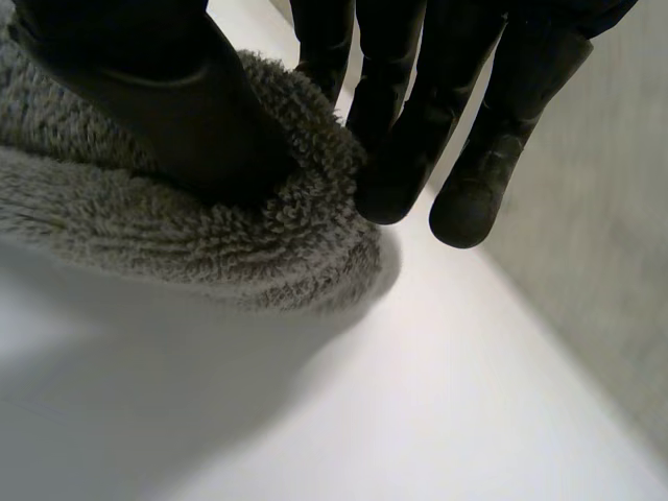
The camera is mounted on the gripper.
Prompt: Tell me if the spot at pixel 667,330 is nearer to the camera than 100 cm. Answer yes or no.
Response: yes

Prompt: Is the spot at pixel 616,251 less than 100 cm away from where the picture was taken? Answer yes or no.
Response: yes

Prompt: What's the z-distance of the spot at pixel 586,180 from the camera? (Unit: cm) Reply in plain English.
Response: Its depth is about 54 cm.

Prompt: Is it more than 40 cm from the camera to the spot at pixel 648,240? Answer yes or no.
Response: yes

